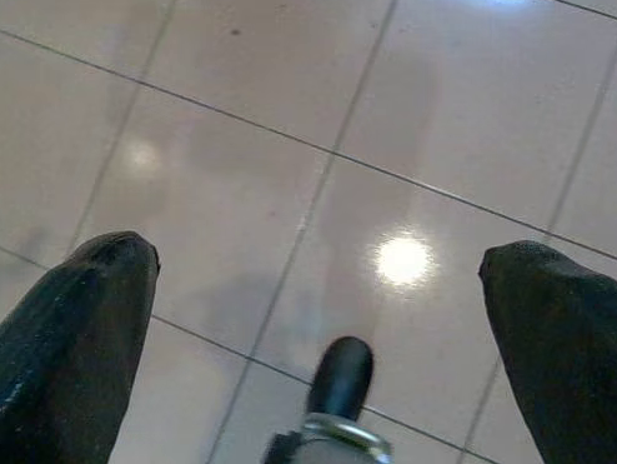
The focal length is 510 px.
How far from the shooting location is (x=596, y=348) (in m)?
0.068

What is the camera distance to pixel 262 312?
0.653 m

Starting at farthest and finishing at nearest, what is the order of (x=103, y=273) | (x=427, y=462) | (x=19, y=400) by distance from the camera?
(x=427, y=462)
(x=103, y=273)
(x=19, y=400)

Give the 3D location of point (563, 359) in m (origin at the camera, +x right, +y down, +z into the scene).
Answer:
(0.038, 0.019, 0.075)

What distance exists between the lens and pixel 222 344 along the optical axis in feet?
2.142

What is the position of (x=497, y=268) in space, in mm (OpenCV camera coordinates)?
(36, 7, 97)

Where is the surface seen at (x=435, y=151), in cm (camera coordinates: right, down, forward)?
(16.0, -10.2, 64.7)

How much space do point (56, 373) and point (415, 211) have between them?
1.975 ft

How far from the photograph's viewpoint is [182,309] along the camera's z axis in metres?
0.663

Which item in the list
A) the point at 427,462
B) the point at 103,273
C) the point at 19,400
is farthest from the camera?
the point at 427,462

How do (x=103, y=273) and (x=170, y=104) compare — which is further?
(x=170, y=104)

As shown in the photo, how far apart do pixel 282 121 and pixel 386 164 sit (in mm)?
150

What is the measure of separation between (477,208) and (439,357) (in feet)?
0.624

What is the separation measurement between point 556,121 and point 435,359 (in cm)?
33.2

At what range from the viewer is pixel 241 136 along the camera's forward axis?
681 millimetres

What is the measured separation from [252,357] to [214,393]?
67mm

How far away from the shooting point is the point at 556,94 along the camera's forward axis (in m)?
0.640

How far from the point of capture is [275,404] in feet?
2.047

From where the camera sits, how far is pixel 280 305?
63.6 centimetres

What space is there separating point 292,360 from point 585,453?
58.0 centimetres

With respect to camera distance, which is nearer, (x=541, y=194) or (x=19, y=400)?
(x=19, y=400)

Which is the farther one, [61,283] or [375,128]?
[375,128]

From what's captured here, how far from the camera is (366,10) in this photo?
2.223ft
